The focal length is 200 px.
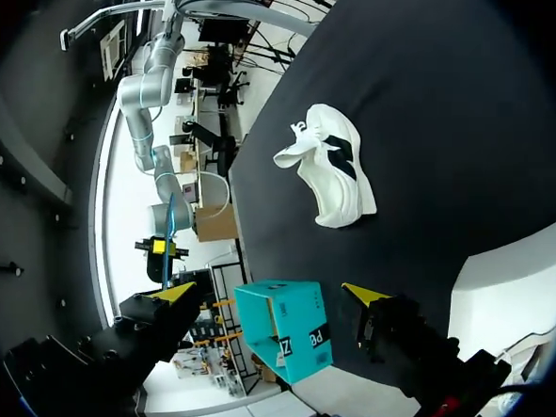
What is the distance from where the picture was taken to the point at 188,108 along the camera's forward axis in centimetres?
377.0

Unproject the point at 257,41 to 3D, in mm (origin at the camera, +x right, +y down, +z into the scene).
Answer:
(-301, -2725, 2386)

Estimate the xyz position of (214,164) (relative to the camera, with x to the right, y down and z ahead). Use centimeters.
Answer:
(-111.0, -77.6, 328.5)

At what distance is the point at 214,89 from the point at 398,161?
167.56 inches

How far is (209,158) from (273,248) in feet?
8.761

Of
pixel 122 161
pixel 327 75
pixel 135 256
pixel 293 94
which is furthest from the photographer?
pixel 122 161

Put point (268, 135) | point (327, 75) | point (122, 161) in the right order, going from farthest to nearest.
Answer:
point (122, 161) → point (268, 135) → point (327, 75)

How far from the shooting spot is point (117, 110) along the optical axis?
2.605m

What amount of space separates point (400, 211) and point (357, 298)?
11.69 inches

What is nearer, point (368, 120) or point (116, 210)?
point (368, 120)

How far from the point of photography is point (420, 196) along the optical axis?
27.2 cm

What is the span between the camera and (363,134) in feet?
1.204

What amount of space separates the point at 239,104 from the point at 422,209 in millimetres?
3619

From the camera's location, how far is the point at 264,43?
227.5 cm

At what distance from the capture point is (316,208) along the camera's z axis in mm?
525

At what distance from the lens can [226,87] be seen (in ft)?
9.333

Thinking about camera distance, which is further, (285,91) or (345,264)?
(285,91)

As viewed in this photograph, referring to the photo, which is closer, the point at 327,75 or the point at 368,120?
the point at 368,120

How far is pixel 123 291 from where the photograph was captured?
89.66 inches

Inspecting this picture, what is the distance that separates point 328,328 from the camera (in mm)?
488

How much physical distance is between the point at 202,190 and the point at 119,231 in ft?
5.358

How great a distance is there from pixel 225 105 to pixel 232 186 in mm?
3664

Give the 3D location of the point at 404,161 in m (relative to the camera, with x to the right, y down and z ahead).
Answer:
(0.225, -0.084, 0.295)
